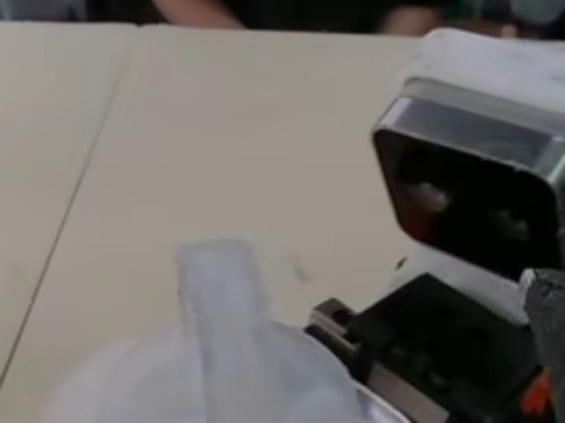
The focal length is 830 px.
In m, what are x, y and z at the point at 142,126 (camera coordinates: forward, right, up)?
(0.587, -0.101, 0.061)

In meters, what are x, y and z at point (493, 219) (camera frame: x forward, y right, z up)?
(0.172, 0.041, -0.002)

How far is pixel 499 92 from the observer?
6.63 inches

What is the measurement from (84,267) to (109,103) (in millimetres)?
195

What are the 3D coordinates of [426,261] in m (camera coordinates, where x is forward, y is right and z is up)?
(0.221, 0.037, -0.013)

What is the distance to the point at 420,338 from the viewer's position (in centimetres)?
19.3

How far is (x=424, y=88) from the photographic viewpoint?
0.177 meters

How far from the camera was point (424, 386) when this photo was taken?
0.591 feet

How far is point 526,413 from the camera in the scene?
6.97 inches

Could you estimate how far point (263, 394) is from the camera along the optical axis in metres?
0.122

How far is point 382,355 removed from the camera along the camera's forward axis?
0.187 metres

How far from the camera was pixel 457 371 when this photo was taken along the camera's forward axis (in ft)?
0.598

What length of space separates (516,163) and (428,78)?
31 millimetres

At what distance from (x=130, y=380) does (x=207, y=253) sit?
0.024 metres

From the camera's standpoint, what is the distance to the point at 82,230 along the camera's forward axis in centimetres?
48.1
